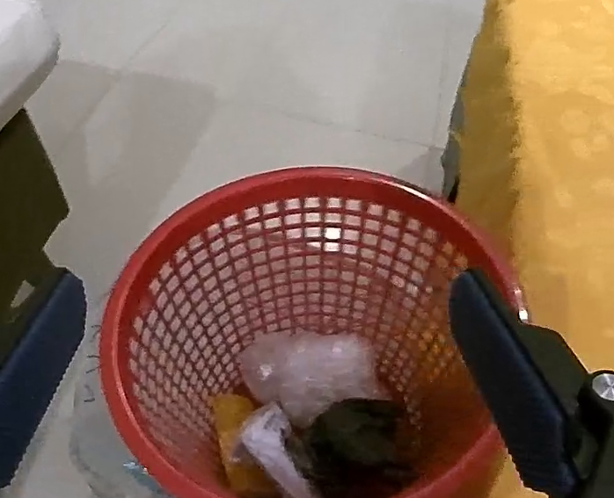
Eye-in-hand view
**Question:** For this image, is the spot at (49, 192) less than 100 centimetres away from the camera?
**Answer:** Yes.

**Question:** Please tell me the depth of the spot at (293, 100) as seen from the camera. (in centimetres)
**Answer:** Looks like 93.3 centimetres.

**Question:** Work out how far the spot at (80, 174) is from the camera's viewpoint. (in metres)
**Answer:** Roughly 0.823 metres.

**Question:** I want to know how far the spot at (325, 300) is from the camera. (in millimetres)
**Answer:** 392 millimetres.

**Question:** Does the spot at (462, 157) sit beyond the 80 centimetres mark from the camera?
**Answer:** No.

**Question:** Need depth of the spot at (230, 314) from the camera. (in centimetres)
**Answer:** Approximately 36.9 centimetres.

